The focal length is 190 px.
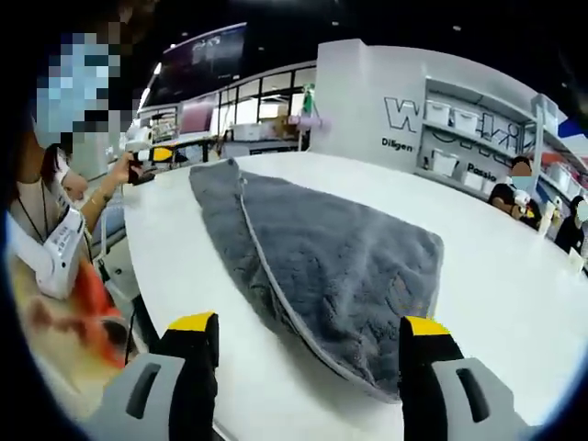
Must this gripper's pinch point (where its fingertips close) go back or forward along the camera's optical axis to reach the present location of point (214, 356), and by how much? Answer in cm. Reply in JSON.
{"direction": "back", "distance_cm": 5.3}

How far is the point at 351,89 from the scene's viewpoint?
229.0 centimetres

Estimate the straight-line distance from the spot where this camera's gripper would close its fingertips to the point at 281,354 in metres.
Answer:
0.045

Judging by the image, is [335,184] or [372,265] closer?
[372,265]

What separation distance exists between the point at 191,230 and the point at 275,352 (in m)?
0.221

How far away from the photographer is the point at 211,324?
0.089 meters

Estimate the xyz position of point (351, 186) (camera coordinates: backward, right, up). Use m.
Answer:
(-0.535, 0.134, 0.122)

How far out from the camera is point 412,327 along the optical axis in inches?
3.27

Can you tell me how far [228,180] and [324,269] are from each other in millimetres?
388

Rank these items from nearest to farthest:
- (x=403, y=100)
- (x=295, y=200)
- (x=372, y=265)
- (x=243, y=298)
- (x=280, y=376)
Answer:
(x=280, y=376), (x=243, y=298), (x=372, y=265), (x=295, y=200), (x=403, y=100)

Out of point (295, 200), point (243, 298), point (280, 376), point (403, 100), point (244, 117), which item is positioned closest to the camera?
point (280, 376)

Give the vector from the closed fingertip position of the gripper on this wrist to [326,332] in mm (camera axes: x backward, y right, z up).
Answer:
(-6, 6, -24)

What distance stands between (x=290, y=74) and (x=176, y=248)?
4.572 metres

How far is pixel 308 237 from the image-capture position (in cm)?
25.3

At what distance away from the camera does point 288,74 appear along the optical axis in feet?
10.837

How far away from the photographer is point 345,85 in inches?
90.40

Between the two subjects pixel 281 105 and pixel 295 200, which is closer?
pixel 295 200

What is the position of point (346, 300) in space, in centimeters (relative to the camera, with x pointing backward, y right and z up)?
(-16.0, 3.7, -6.3)

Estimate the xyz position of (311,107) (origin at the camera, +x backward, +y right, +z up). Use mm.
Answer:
(-2336, 101, 1687)

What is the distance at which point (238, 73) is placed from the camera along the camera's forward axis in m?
0.648

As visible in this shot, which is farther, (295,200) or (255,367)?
(295,200)

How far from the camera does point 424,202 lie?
0.479 m

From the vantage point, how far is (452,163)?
64.04 inches

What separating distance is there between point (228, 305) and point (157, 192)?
45.1cm

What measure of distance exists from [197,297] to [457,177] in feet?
9.364

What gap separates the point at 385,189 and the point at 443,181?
1.709 meters

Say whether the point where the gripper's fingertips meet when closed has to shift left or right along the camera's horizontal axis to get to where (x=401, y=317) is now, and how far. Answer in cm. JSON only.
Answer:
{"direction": "right", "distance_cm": 7.4}
